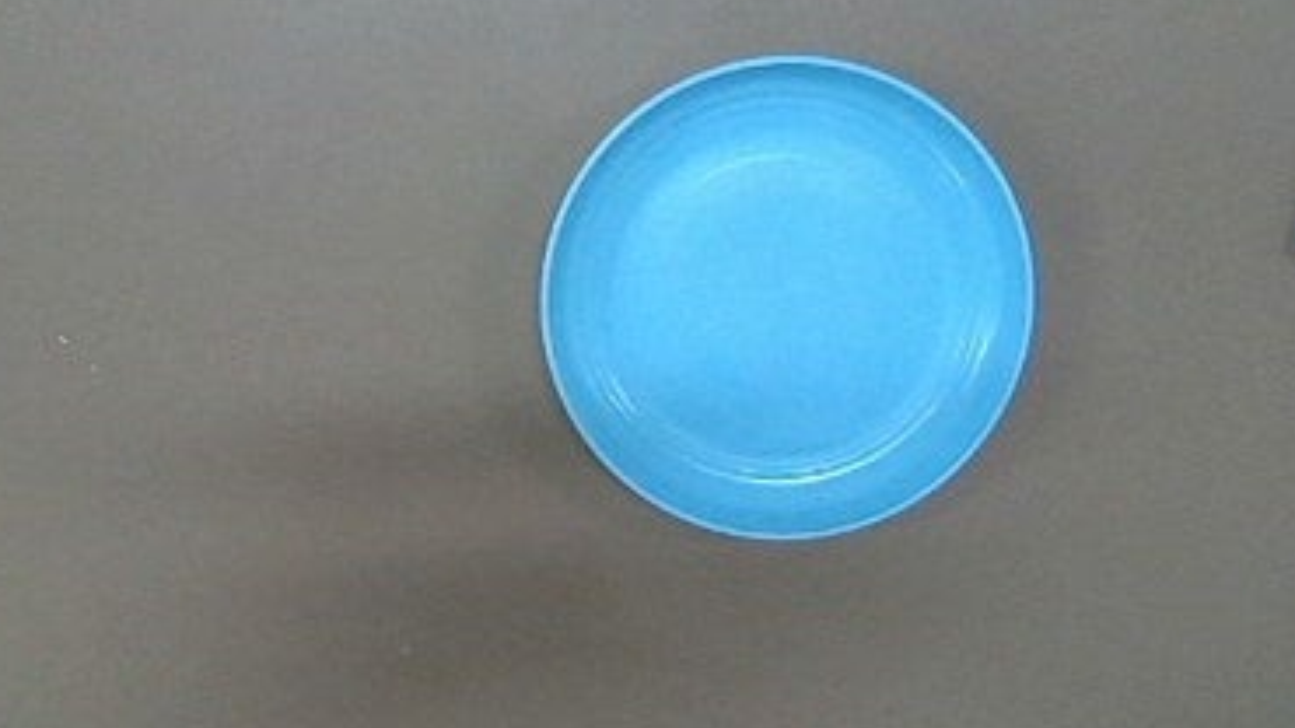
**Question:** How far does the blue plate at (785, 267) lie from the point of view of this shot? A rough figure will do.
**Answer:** Looks like 56 cm.

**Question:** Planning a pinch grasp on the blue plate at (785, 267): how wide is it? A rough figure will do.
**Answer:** I'd put it at 20 cm.

